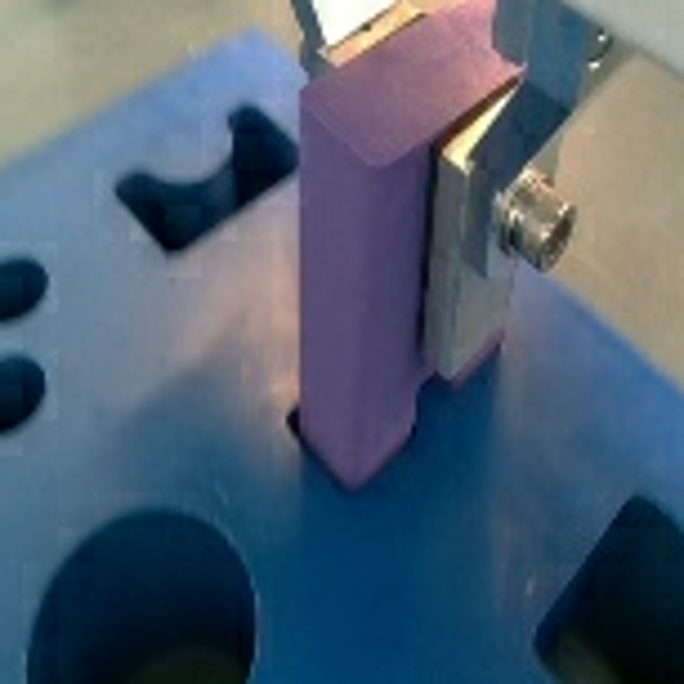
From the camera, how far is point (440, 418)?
Roughly 0.164 metres
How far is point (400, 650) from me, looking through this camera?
Roughly 0.133 metres
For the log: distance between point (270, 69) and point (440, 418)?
Roughly 0.117 metres
